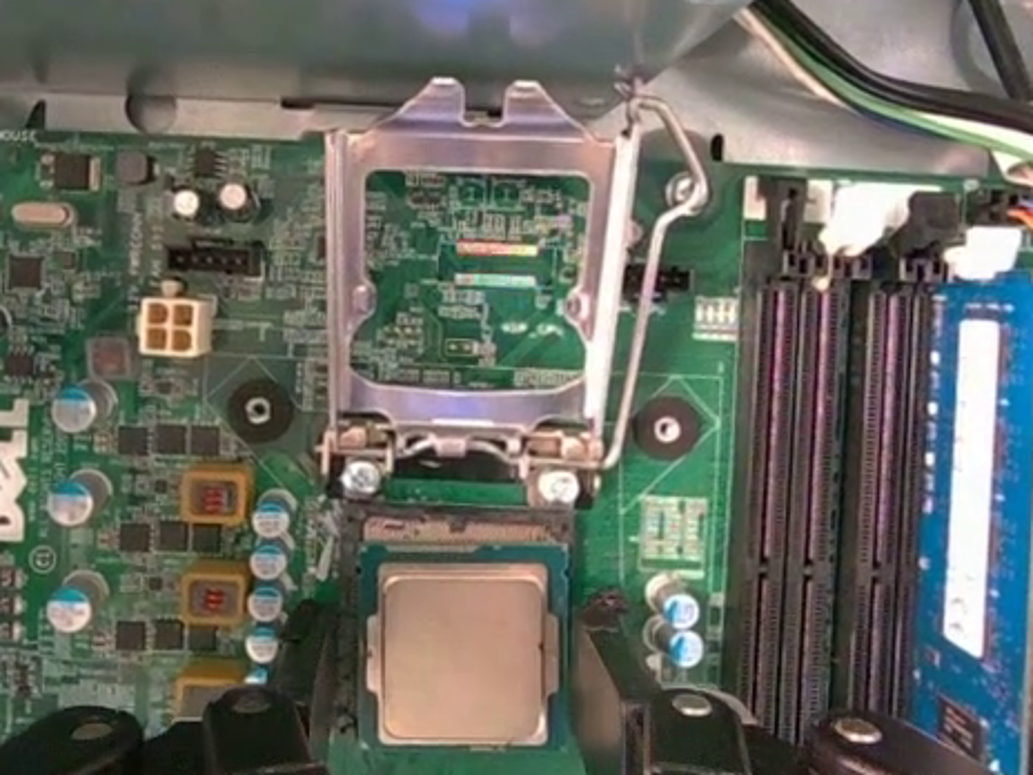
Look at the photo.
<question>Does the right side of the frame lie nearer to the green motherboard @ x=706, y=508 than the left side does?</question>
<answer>Yes</answer>
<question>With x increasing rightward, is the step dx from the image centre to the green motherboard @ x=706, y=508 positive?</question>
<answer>Yes</answer>
